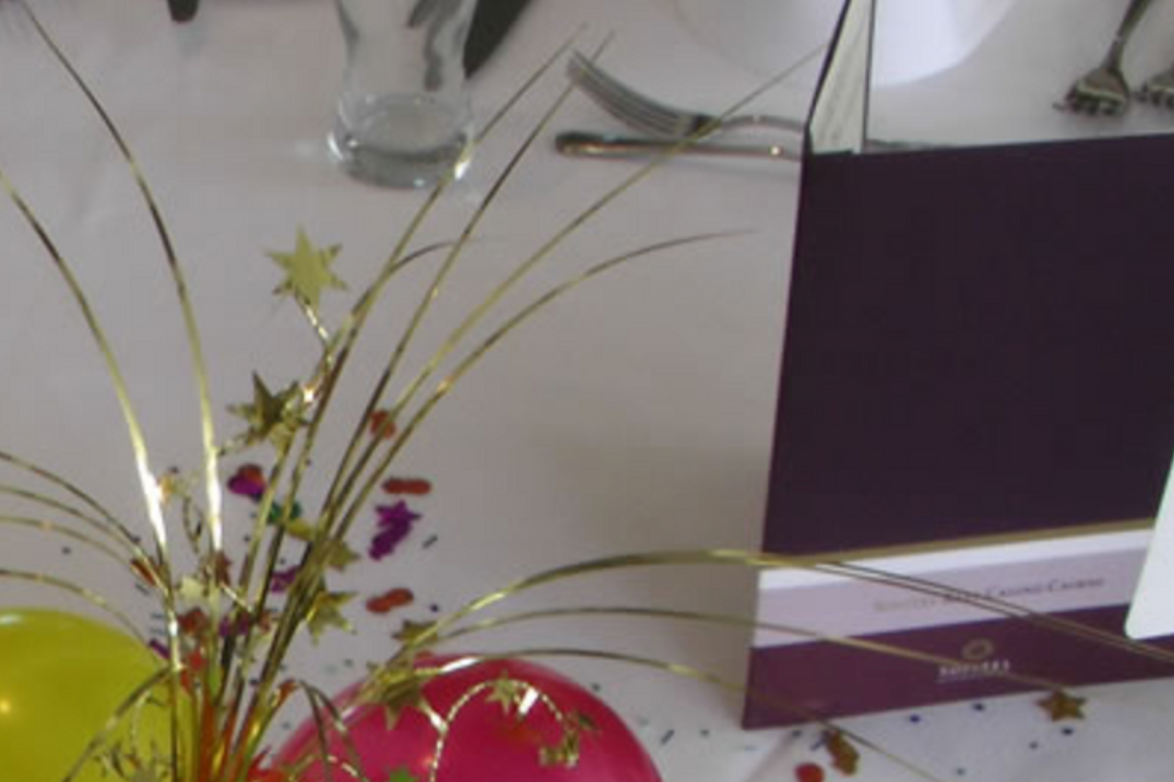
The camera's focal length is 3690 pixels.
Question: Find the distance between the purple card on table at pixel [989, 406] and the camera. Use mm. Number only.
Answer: 962

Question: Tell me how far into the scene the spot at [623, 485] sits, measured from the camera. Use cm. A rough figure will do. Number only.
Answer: 113

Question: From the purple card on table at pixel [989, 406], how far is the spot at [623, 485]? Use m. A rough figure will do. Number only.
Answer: 0.19

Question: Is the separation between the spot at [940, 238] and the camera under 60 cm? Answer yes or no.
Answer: no

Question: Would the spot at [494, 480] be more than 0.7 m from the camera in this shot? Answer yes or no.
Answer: yes

